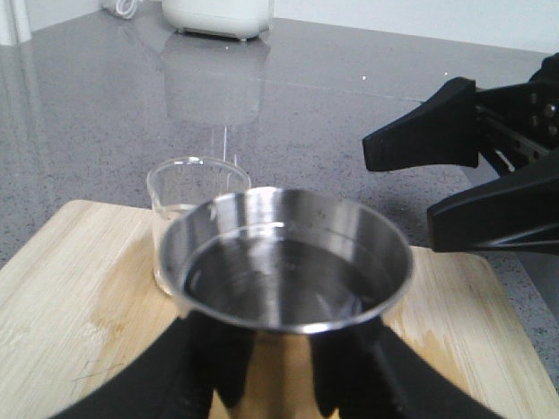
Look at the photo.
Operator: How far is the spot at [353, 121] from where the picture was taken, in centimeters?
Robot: 54.7
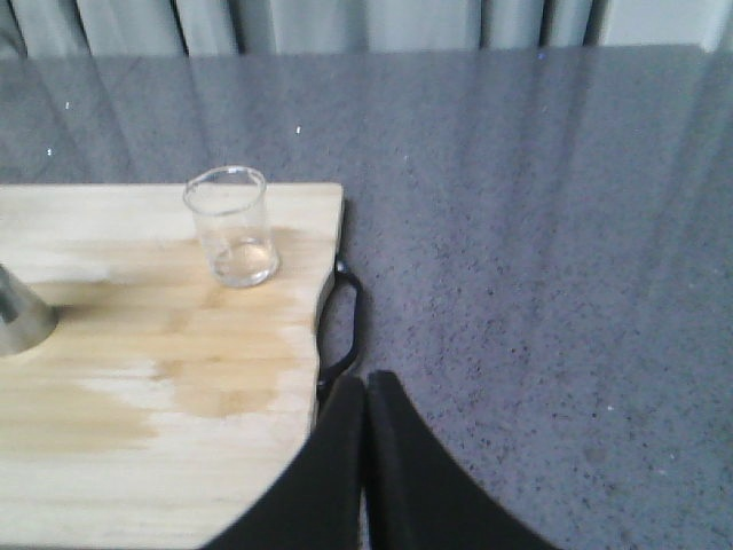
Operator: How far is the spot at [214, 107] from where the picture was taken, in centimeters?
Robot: 60.5
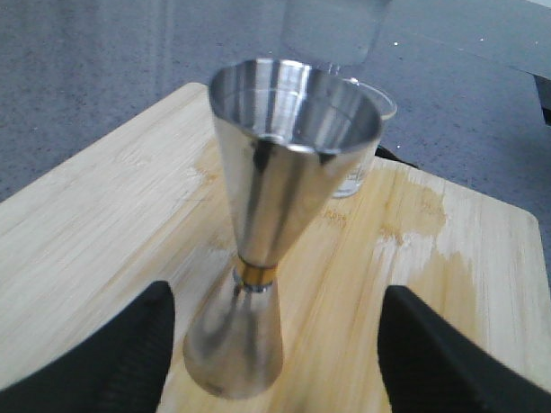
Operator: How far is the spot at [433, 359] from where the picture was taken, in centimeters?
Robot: 8.4
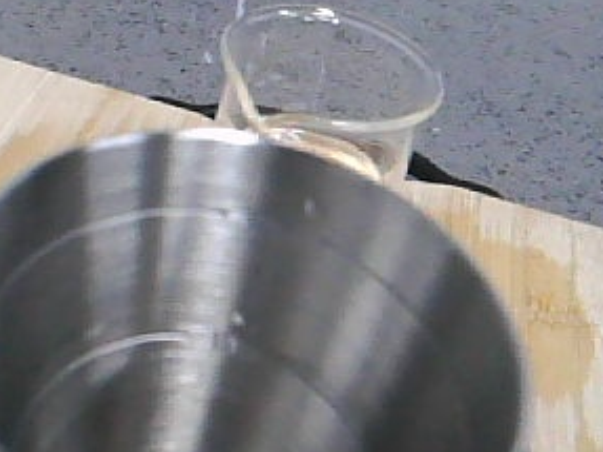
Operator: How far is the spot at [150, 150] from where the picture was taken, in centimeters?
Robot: 10.8
